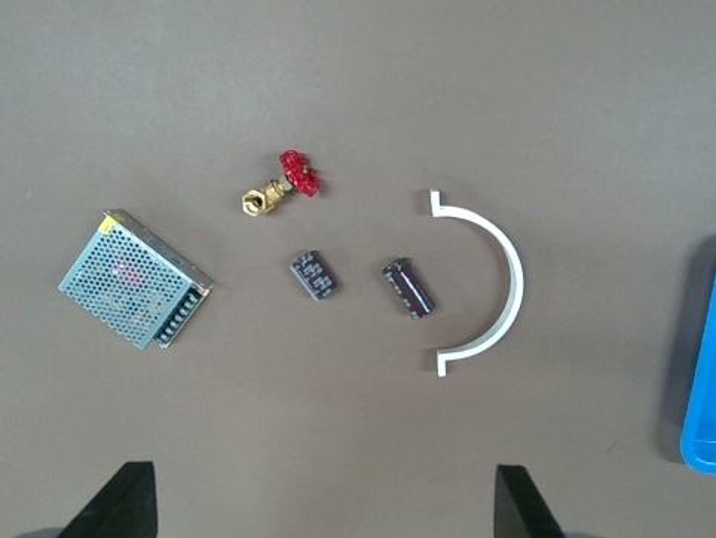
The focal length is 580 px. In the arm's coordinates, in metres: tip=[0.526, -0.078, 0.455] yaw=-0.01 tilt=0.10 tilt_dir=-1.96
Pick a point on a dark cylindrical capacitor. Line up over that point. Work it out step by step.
Dark cylindrical capacitor: pixel (407, 287)
Where the gripper would land: (367, 259)
Gap right in the image ~ 0.042 m
Gap up in the image ~ -0.027 m
Image right, in the arm's axes = (cos(yaw), sin(yaw)) = (cos(-0.01), sin(-0.01)) = (1.000, -0.010)
Image up, in the arm's axes = (-sin(yaw), cos(yaw)) = (0.010, 1.000)
Move = gap right * image right + gap up * image up = 0.042 * (1.000, -0.010) + (-0.027) * (0.010, 1.000) = (0.042, -0.027) m
Target = tip + move = (0.526, -0.078) + (0.042, -0.027) = (0.568, -0.105) m
Distance to move = sqrt(0.042**2 + (-0.027)**2) = 0.050 m
Lined up already (within 0.02 m)? 0.050 >= 0.02, so no
